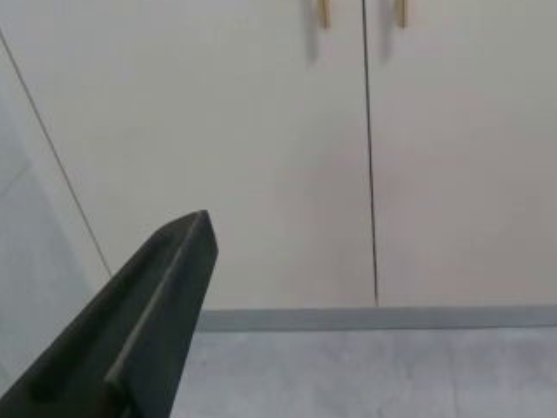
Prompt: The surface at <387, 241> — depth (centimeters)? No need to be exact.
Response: About 81 cm from the camera.

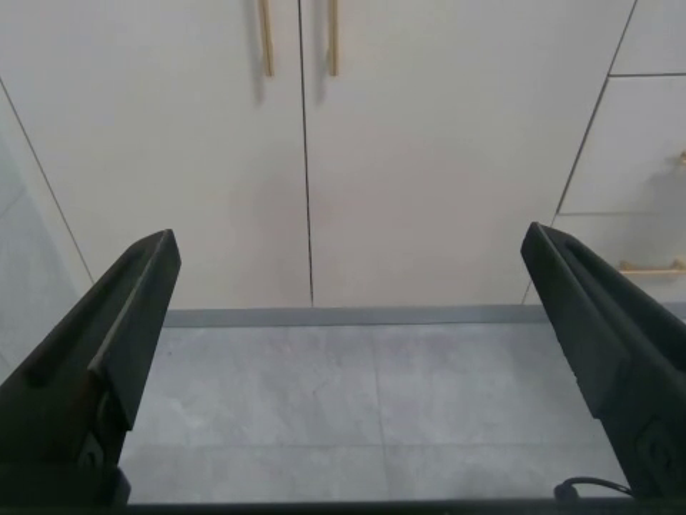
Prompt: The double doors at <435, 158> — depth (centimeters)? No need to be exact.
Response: About 71 cm from the camera.

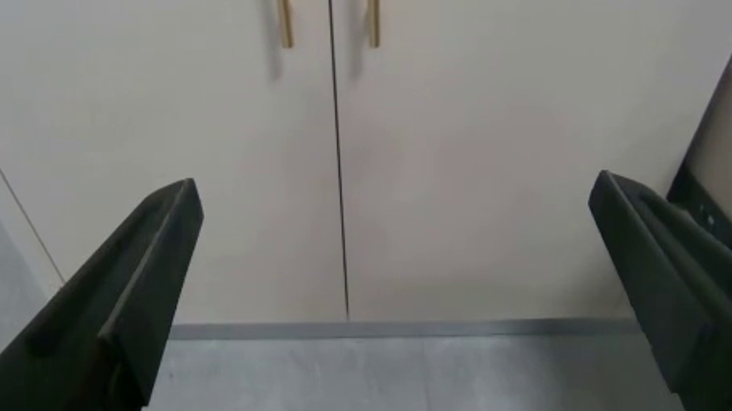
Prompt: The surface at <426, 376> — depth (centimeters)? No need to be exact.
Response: About 88 cm from the camera.

